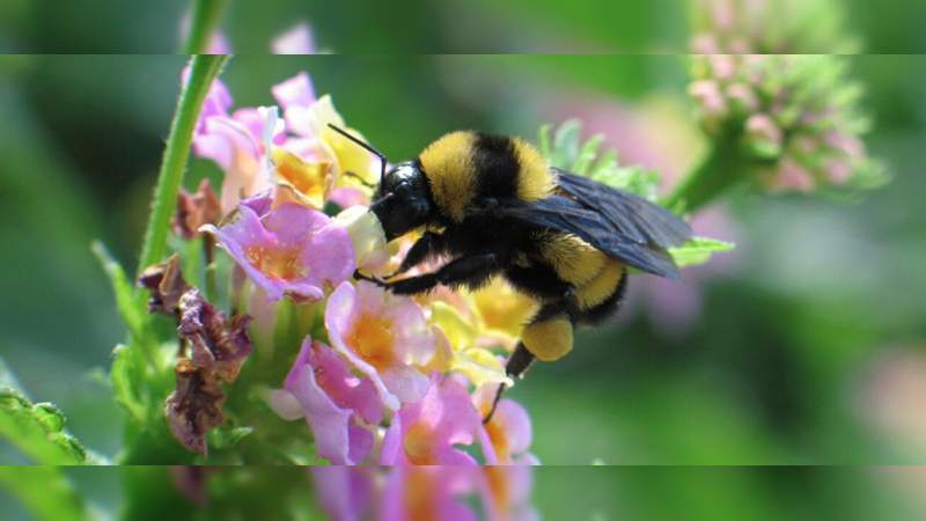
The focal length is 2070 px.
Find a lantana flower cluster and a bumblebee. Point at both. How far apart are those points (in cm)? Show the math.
Lantana flower cluster: at (348, 323), depth ≈ 13.1 cm
Bumblebee: at (522, 235), depth ≈ 14.5 cm
Offset across the image ≈ 1.3 cm
Depth offset = 14.5 - 13.1 = 1.4 cm
Total distance = sqrt(offset across the image^2 + depth offset^2) = sqrt(1.3^2 + 1.4^2) = 1.9 cm
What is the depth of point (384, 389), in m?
0.127
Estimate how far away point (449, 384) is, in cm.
13.6
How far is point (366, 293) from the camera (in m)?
0.134
